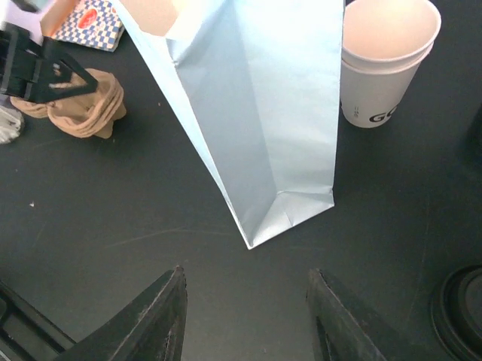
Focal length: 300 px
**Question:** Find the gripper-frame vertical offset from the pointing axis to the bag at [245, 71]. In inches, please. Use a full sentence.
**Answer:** The up/down move of the end effector in its own frame that lines it up with the bag at [245, 71] is 2.2in up.

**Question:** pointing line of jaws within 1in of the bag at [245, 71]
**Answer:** no

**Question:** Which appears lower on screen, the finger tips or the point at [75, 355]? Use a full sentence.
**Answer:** In the shot, the point at [75, 355] appears lower than the finger tips.

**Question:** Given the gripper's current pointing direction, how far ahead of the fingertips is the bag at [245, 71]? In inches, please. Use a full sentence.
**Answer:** Moving straight along its axis, the tool tip reaches the level of the bag at [245, 71] after 3.8in.

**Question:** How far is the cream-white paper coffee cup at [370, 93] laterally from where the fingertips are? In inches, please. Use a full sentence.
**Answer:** The side offset from the fingertips to the cream-white paper coffee cup at [370, 93] works out to 5.0in to the right.

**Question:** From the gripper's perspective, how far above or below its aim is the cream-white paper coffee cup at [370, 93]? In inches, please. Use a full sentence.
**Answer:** Relative to where the jaws point in the wrist view, the cream-white paper coffee cup at [370, 93] is 0.9in up.

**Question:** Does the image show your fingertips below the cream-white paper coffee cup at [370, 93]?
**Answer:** Yes.

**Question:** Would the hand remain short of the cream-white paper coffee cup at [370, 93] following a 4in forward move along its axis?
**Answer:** yes

